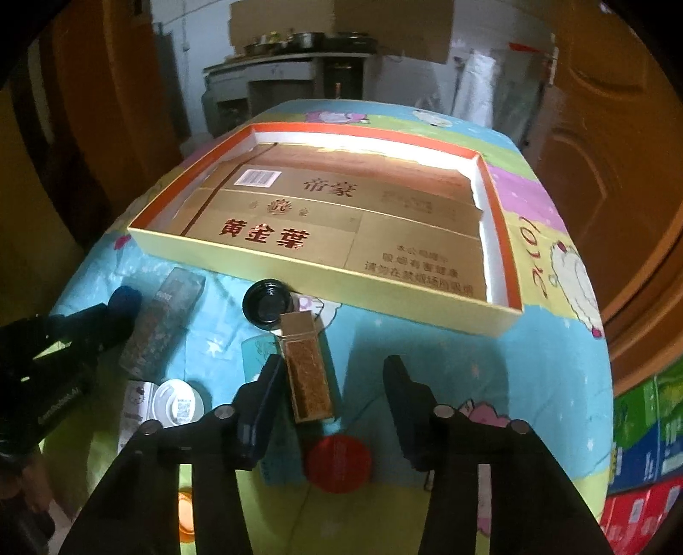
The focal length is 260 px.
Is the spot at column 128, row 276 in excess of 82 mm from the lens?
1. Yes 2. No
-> 1.
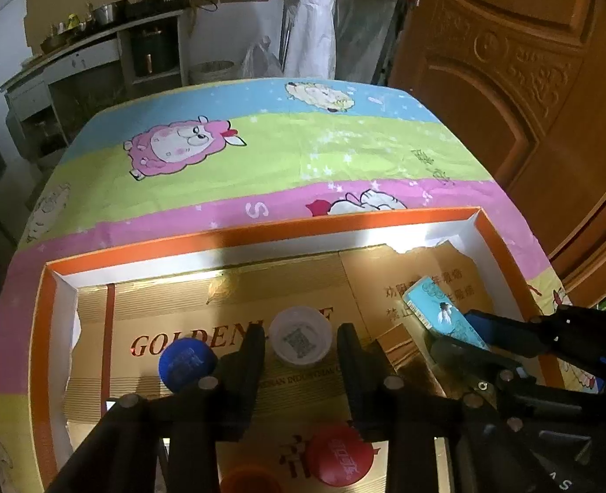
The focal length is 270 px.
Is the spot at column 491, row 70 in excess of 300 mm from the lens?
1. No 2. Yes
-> 2.
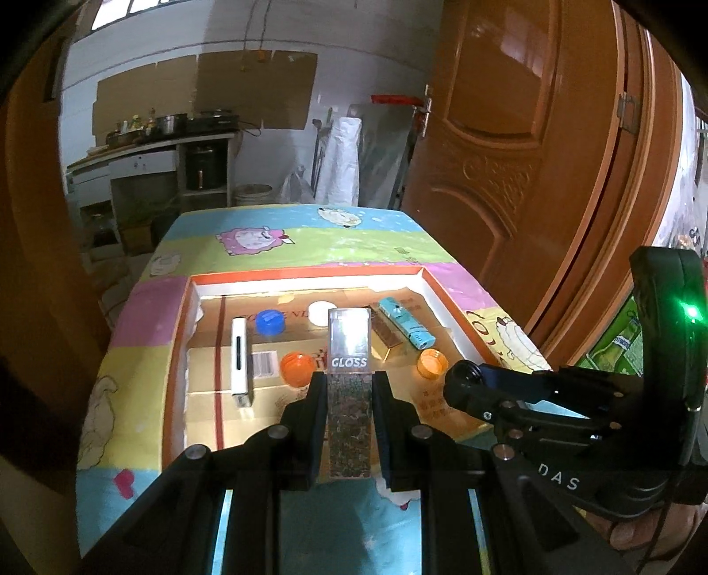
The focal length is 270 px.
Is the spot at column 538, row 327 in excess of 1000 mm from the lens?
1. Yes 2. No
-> 2.
